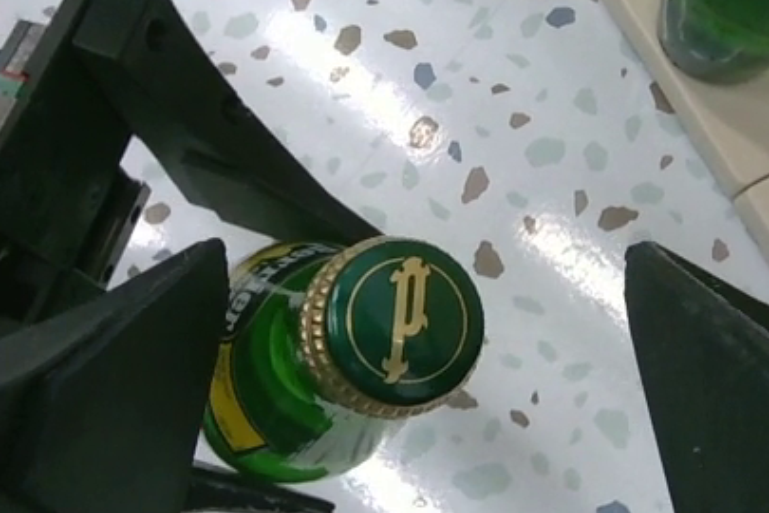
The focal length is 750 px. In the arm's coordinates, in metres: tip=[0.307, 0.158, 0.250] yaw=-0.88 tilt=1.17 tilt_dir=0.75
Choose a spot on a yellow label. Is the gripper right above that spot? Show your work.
Yellow label: at (232, 422)
Spot straight below the gripper: (497, 340)
Offset right in the picture: about -0.047 m
Offset up in the picture: about -0.032 m
Picture right, in the arm's axes = (cos(yaw), sin(yaw)) = (cos(-0.88), sin(-0.88)) = (0.637, -0.771)
Picture up, in the arm's axes = (-sin(yaw), cos(yaw)) = (0.771, 0.637)
Move = offset right * picture right + offset up * picture up = -0.047 * (0.637, -0.771) + (-0.032) * (0.771, 0.637) = (-0.055, 0.016) m
New position = tip + move = (0.307, 0.158) + (-0.055, 0.016) = (0.252, 0.174) m
Length of the move = sqrt((-0.055)^2 + 0.016^2) = 0.057 m
Lined up (within 0.02 m)? 0.057 >= 0.02, so no
